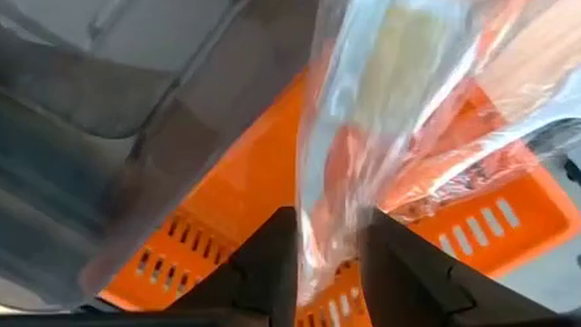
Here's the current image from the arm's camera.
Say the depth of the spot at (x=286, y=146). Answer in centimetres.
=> 20.8 centimetres
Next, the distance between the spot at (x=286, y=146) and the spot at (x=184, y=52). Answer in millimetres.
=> 64 millimetres
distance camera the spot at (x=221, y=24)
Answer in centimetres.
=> 17.2 centimetres
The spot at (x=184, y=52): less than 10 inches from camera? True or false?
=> true
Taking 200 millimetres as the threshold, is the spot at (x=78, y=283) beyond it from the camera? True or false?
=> false
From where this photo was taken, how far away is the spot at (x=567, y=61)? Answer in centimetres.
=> 18.0 centimetres
